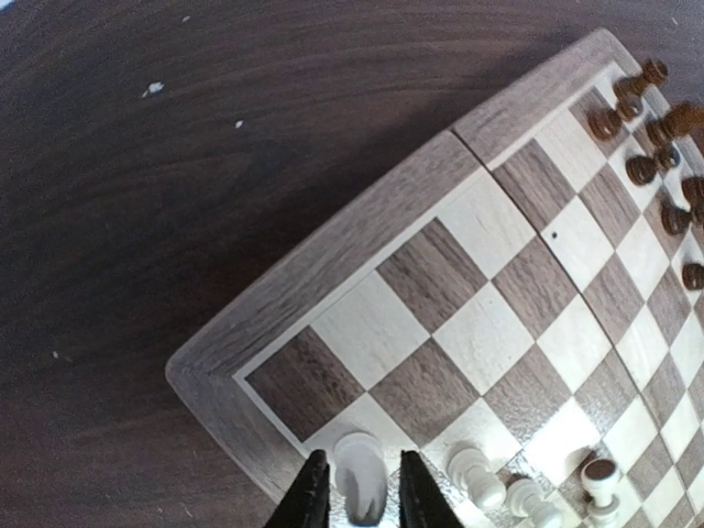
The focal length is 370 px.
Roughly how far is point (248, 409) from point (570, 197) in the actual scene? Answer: ~0.151 m
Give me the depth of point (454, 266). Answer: ~0.130 m
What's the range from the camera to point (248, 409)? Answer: ~0.120 m
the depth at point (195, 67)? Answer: ~0.155 m
